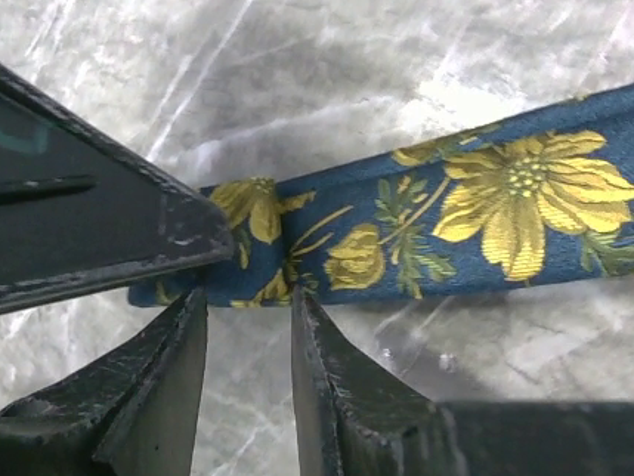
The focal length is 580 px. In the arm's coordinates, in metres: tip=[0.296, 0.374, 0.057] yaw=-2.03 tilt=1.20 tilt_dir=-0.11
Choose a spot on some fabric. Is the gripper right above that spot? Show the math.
Fabric: pixel (605, 184)
Where the gripper would land: (340, 312)
Error right in the image ≈ 0.079 m
Error up in the image ≈ 0.023 m
Image right, in the arm's axes = (cos(yaw), sin(yaw)) = (cos(-2.03), sin(-2.03)) = (-0.443, -0.896)
Image up, in the arm's axes = (-sin(yaw), cos(yaw)) = (0.896, -0.443)
Move = error right · image right + error up · image up = 0.079 · (-0.443, -0.896) + 0.023 · (0.896, -0.443) = (-0.014, -0.081) m
New position = tip + move = (0.296, 0.374) + (-0.014, -0.081) = (0.282, 0.293) m
Length of the move = √((-0.014)² + (-0.081)²) = 0.082 m
Lined up (within 0.02 m)? 0.082 ≥ 0.02, so no
